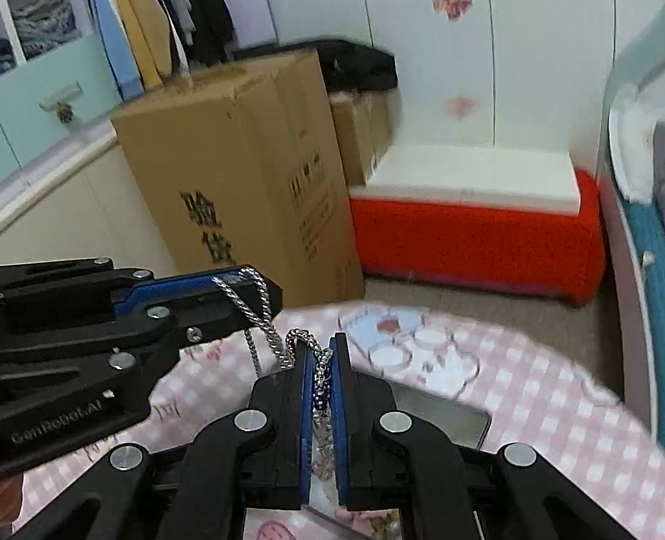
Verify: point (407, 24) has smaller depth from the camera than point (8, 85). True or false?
false

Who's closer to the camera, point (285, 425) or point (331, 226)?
point (285, 425)

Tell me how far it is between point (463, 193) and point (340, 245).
roughly 14.7 inches

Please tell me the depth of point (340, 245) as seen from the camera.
roughly 44.0 inches

